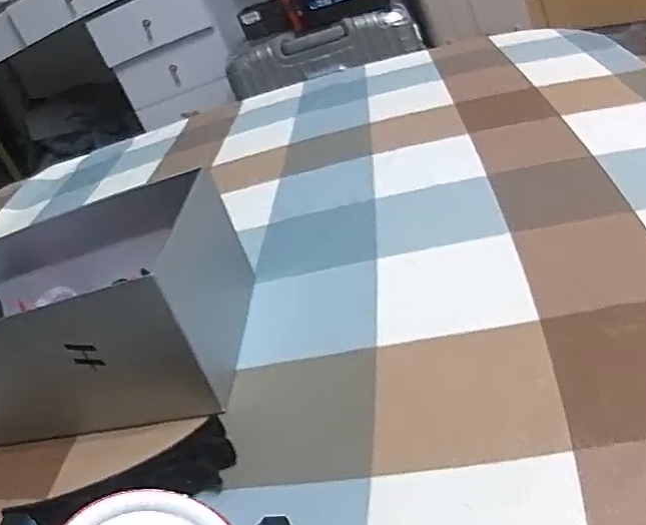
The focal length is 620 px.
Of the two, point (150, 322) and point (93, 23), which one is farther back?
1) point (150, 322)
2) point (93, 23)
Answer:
2
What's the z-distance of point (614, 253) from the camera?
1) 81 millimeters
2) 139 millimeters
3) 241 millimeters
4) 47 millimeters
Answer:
3
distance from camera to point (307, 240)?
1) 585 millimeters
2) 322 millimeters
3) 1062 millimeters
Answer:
2
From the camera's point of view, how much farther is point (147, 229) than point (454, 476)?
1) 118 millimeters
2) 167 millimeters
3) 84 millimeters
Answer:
1
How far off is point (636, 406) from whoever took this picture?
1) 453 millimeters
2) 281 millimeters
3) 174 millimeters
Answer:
3
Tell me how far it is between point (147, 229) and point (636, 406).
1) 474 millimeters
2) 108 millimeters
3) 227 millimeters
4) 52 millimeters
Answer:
3
